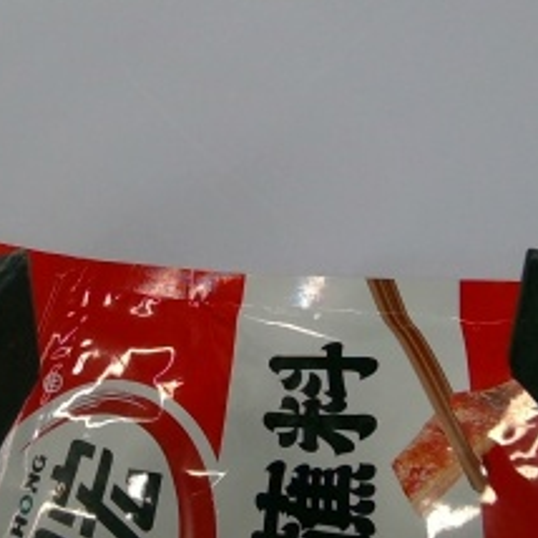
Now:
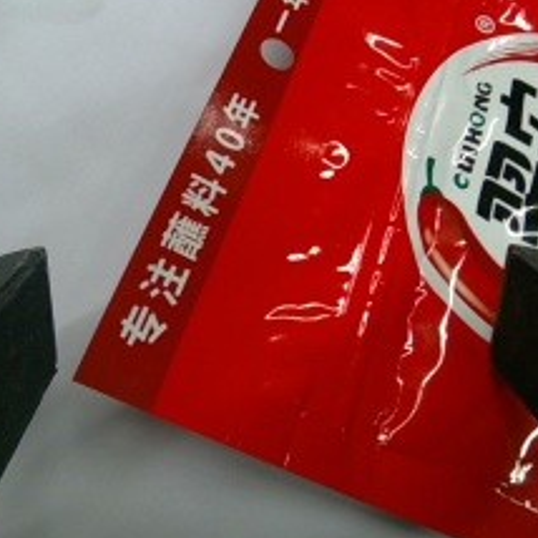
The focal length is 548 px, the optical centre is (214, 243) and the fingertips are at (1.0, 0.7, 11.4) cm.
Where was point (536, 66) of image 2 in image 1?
[98, 418]
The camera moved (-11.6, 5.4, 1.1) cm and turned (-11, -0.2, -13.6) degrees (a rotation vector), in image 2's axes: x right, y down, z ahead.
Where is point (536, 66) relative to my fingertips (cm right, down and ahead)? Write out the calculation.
In image 1: (98, 418)
Lens distortion: small
Without the rotation = (98, 418) rotated by (11, 0.2, 13.6) degrees = (80, 278)
Disparity in x = 80 - 536 = -456 px
Pixels from centre = 80 - 214 = -134 px
Depth = (focal length · move right - pixels from centre · move ahead) / disparity = (548 · (-11.6) - (-134) · 1.1) / (-456) = (-6356.8 - (-147.4)) / (-456) = -6209.4 / (-456) = 13.6 cm
Right of the camera ≈ 8.1 cm
Down from the camera ≈ -4.5 cm
From the fingertips = (right, down, depth) - fingertips = (8.1, -4.5, 13.6) - (1.0, 0.7, 11.4) = (7.1, -5.2, 2.2) cm
Would closing now pinch that exact spot? no
